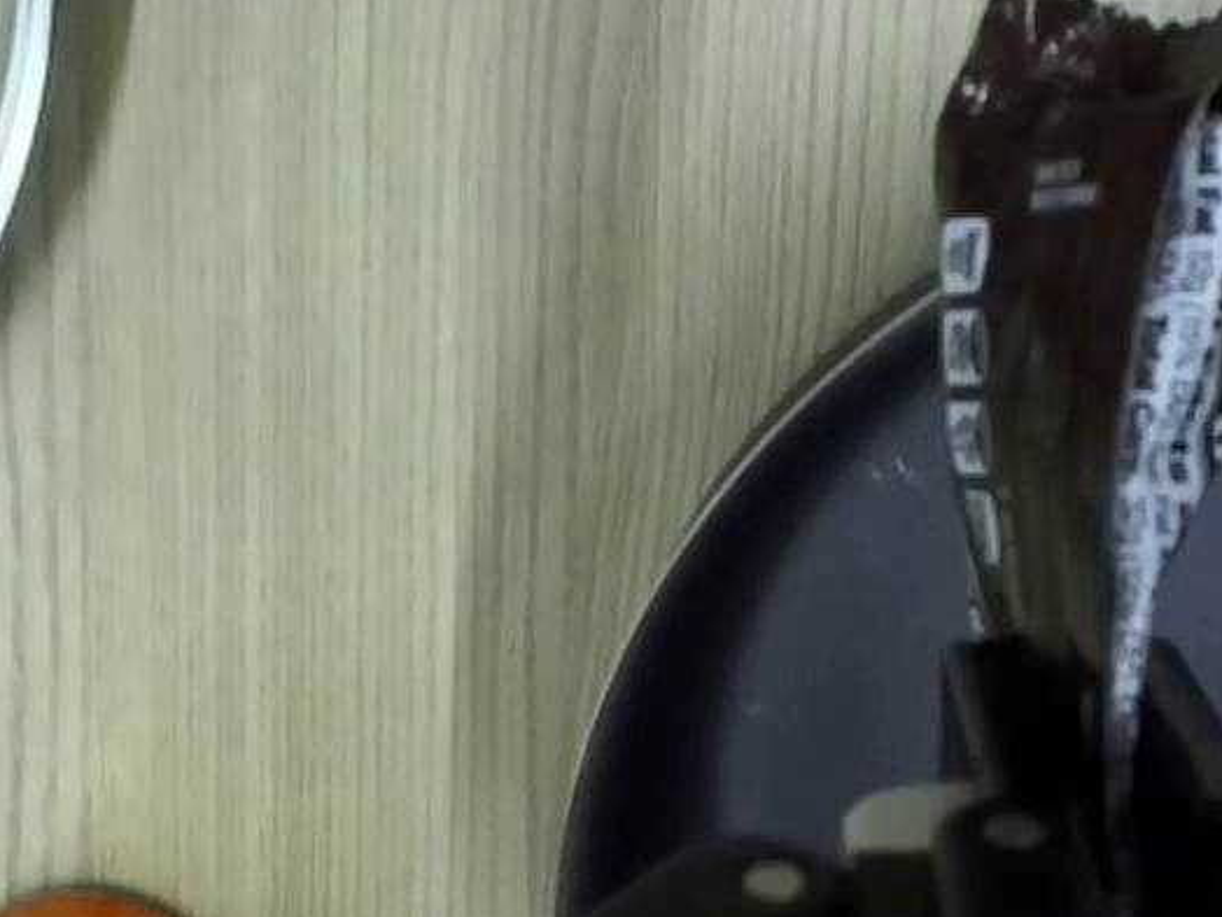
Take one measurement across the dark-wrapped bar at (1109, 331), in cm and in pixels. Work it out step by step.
Actual size ≈ 6.4 cm
Edge pixels: (1094, 744), (1121, 9)
Size in the image = sqrt((1121 - 1094)^2 + (744 - 9)^2) = 735 px
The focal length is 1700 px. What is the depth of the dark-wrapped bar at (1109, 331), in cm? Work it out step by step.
Distance from the camera = focal length * actual size / size in the image = 1700 * 6.4 / 735 = 14.8 cm
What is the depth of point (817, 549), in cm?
31.0
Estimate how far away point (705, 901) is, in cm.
11.8
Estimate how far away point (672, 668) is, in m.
0.288
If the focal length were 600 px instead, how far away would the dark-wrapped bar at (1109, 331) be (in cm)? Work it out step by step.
Distance from the camera = focal length * actual size / size in the image = 600 * 6.4 / 735 = 5.2 cm
